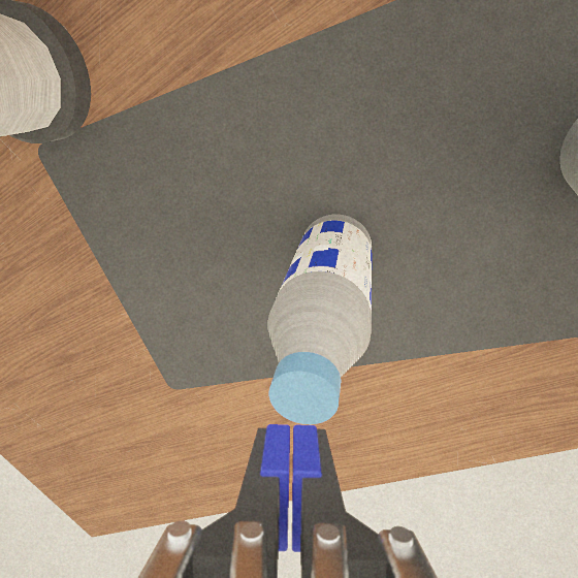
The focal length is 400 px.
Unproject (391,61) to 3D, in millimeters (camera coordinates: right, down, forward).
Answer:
(64, -142, 247)

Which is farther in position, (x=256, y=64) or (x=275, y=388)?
(x=256, y=64)

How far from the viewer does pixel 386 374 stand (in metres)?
0.362

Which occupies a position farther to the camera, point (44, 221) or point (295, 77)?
point (44, 221)

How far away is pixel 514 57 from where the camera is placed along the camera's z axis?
0.234 meters

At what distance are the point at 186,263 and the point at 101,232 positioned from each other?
0.260 feet

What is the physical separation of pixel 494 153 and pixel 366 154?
0.271 feet

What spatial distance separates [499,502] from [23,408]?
5.174 feet

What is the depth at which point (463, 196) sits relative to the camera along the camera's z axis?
0.277 m

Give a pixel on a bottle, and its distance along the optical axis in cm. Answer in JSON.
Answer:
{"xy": [321, 318], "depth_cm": 18.7}

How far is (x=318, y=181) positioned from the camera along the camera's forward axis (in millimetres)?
290

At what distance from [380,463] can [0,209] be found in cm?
44.3

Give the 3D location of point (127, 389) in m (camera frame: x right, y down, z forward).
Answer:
(-0.178, 0.111, 0.438)

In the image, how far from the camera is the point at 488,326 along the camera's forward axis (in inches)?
12.60

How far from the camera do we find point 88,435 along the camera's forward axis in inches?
19.34

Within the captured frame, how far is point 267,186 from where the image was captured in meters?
0.299

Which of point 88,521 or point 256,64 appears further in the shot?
point 88,521

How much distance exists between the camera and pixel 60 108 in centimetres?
28.0
